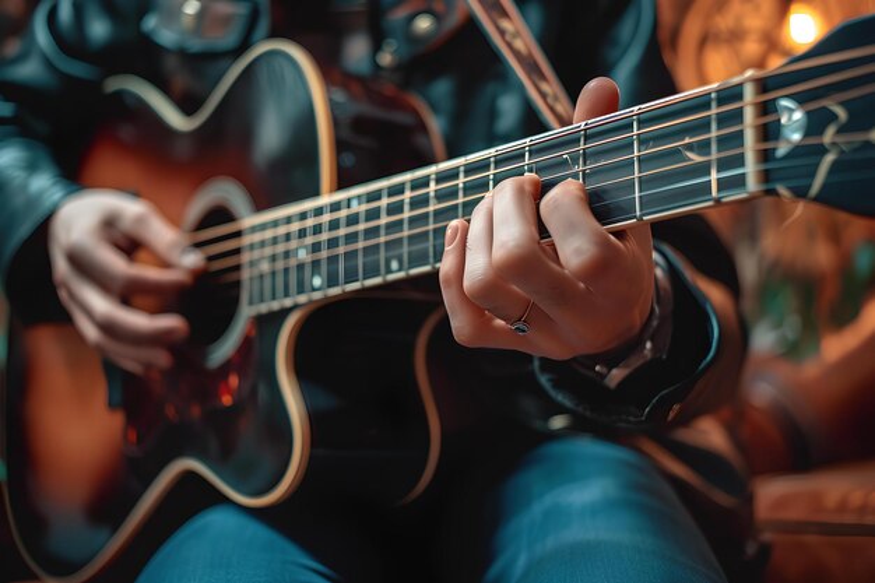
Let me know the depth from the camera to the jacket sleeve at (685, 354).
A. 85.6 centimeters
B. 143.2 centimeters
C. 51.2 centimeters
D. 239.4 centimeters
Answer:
A. 85.6 centimeters
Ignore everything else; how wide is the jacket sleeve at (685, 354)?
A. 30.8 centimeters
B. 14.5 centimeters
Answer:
B. 14.5 centimeters
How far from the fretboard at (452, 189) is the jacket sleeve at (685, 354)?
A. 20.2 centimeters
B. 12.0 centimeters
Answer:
A. 20.2 centimeters
